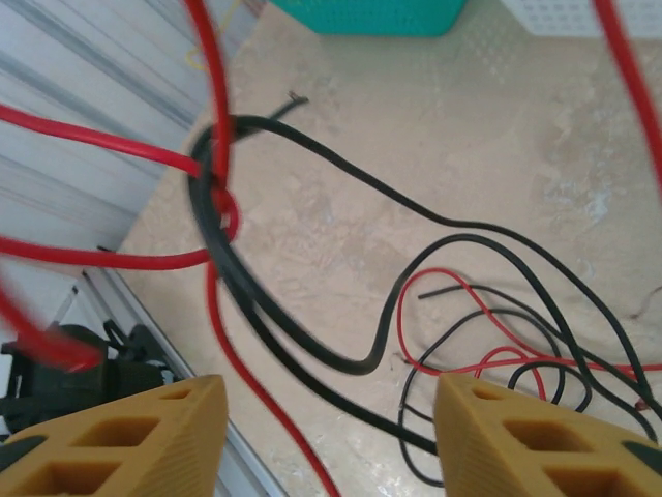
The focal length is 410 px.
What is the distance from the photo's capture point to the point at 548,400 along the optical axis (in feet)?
0.82

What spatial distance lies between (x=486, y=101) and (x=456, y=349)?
0.21 m

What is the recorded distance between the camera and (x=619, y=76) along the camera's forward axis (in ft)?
0.95

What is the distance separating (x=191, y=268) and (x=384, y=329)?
0.903 feet

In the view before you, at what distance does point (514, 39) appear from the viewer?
351 millimetres

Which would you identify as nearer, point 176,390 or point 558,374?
point 176,390

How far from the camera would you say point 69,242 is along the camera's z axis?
62.7 cm

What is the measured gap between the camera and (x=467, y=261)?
0.31 m

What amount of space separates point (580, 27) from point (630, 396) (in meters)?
0.26

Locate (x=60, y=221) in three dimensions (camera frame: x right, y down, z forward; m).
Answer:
(-0.403, -0.038, 0.607)

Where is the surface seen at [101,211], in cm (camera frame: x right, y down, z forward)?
(-35.8, -5.4, 64.0)

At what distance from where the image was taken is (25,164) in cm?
55.1

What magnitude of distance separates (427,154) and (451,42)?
0.12 meters

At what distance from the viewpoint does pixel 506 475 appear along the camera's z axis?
0.06 metres

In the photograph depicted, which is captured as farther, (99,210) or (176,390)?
(99,210)

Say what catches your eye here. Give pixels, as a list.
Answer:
- red cable (222,137)

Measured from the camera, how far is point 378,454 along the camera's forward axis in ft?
0.97

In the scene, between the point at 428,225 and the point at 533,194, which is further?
the point at 428,225
